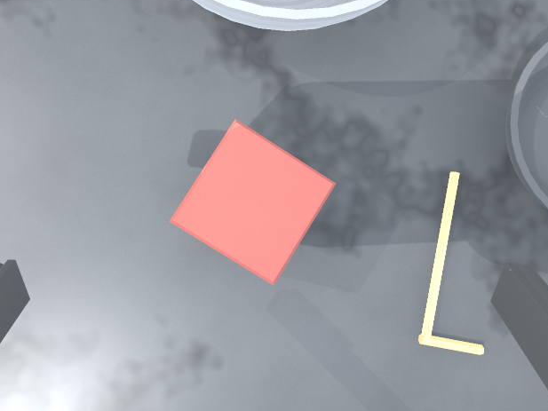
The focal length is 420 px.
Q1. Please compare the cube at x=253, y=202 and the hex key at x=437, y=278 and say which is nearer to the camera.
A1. The cube

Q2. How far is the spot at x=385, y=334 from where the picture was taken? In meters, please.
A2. Around 0.177 meters

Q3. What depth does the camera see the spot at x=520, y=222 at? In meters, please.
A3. Around 0.185 meters

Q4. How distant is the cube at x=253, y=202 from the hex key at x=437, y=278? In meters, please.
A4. Around 0.091 meters

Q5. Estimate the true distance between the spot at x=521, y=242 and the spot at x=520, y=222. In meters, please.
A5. Around 0.009 meters

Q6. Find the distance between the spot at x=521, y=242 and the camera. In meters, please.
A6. Around 0.185 meters

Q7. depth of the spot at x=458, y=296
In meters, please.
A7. Around 0.181 meters

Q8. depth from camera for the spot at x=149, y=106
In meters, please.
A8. Around 0.169 meters

